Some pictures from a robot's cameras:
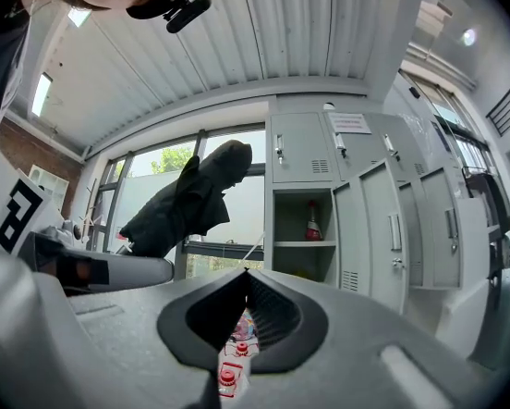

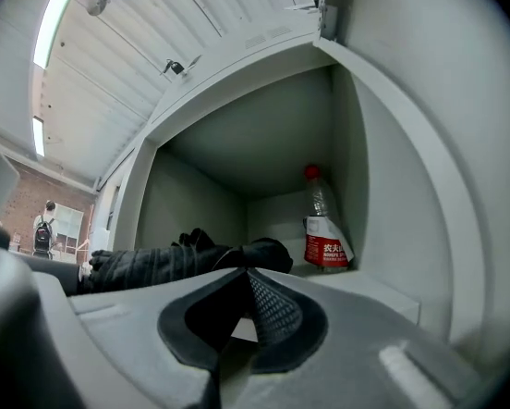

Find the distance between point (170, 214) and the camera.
From the viewpoint of this photo, point (170, 214) is 0.7 ft away.
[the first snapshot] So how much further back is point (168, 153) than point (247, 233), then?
Along the optical axis, point (168, 153) is offset behind point (247, 233) by 1.7 ft.
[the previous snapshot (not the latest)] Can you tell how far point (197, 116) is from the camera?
The distance between the lens and point (197, 116) is 4.9 ft.
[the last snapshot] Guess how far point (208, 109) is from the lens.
The camera sees point (208, 109) at a depth of 0.4 ft.
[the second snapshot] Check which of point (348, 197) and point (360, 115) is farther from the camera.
When point (348, 197) and point (360, 115) are compared by camera distance, the farther is point (348, 197).
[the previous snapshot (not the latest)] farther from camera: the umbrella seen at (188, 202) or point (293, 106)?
Between the umbrella seen at (188, 202) and point (293, 106), the greater distance from the camera belongs to point (293, 106).
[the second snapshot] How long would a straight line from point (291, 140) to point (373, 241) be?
The distance from point (291, 140) to point (373, 241) is 0.7 ft.
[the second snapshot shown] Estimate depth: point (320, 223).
Relative to the camera, point (320, 223) sits at a depth of 0.8 ft.
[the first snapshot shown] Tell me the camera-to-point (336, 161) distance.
The camera sees point (336, 161) at a depth of 1.8 ft.
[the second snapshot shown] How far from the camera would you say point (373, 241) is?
The distance between the lens and point (373, 241) is 0.4 ft.
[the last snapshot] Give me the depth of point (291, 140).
The camera is separated from point (291, 140) by 0.8 ft.
